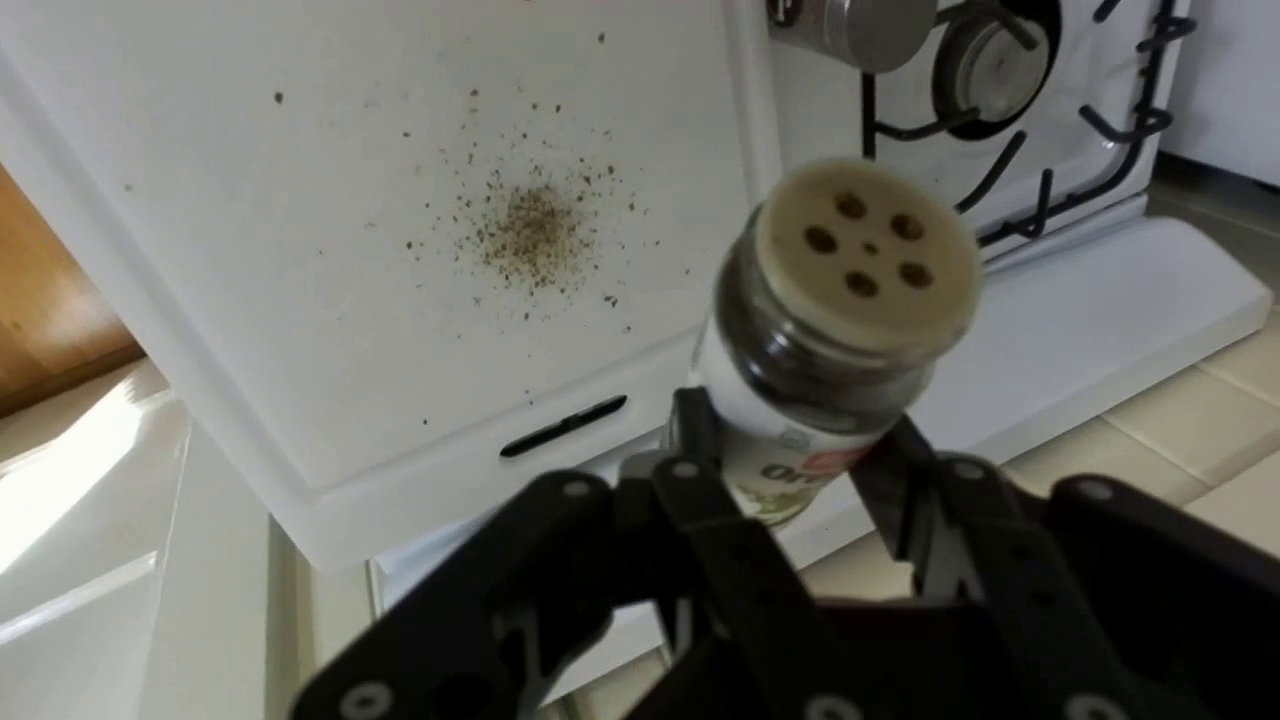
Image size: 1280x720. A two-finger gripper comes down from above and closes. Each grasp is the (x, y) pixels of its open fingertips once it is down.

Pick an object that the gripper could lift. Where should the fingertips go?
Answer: [[1091, 153], [1108, 110]]

